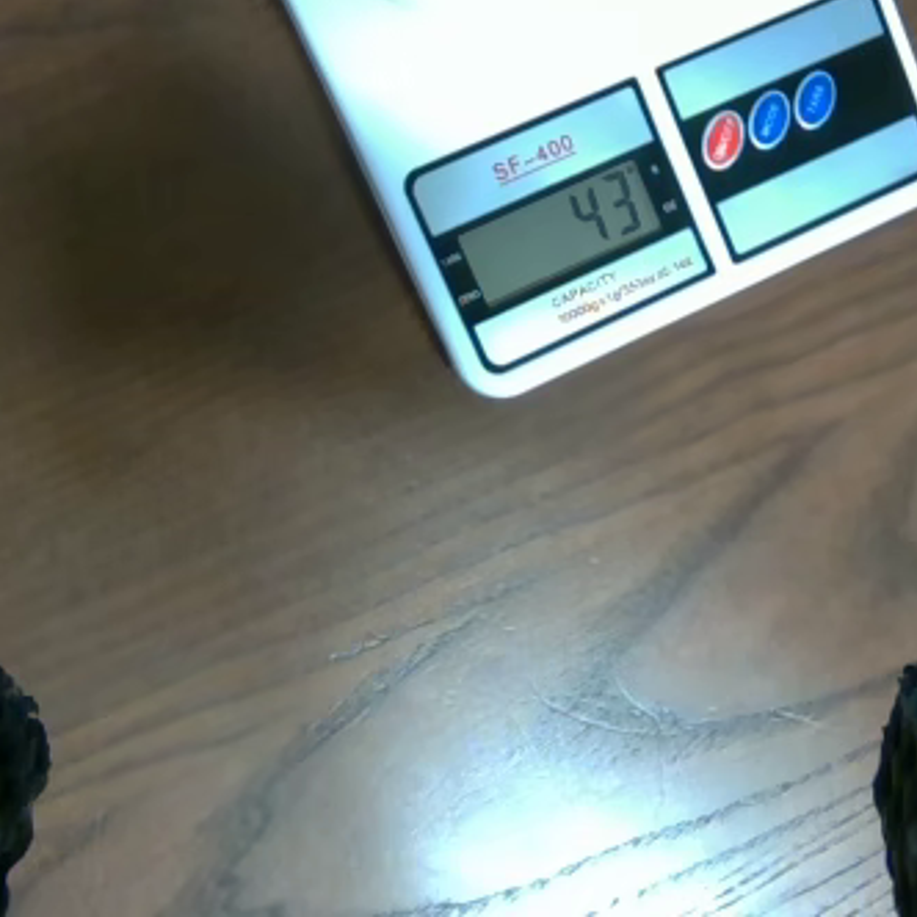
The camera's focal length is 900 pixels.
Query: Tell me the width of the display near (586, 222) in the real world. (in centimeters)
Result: 2.0
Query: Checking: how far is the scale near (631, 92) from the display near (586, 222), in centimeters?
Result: 3.6
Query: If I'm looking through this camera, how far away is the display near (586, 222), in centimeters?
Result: 23.2
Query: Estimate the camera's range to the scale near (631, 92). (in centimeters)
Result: 23.3
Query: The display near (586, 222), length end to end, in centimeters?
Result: 5.1
